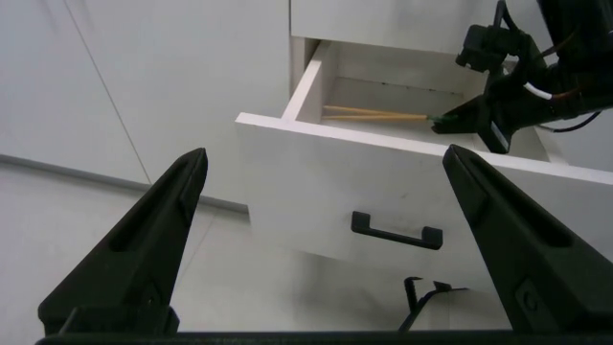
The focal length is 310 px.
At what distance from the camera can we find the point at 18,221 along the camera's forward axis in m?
0.83

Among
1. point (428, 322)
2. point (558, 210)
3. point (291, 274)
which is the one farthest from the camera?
point (291, 274)

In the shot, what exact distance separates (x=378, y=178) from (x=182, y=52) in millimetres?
418

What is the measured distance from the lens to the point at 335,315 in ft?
2.23

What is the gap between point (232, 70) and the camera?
528 millimetres

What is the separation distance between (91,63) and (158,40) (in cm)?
17.5

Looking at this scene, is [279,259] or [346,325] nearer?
[346,325]

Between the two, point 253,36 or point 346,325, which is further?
point 346,325

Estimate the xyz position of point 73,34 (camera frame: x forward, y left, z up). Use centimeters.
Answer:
(55.5, 42.5, 26.4)

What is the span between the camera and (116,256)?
77 millimetres

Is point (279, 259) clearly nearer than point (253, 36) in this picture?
No

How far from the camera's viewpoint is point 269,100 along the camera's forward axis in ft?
1.80

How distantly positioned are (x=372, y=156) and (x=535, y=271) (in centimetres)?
22.5

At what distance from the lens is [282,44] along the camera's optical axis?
1.574ft

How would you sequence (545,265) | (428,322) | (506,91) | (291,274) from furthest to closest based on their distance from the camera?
(291,274) > (428,322) > (506,91) > (545,265)

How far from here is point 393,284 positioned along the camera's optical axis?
0.72m

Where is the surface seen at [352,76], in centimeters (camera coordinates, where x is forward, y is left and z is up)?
(70.8, -10.6, 23.7)

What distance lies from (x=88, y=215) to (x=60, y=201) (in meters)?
0.11

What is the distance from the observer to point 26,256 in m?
0.77

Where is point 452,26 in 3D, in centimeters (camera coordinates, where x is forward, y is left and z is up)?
(41.3, -19.6, 20.7)

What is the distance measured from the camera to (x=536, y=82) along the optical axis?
318 mm

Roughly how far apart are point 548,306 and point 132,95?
0.71 meters

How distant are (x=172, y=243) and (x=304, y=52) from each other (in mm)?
453
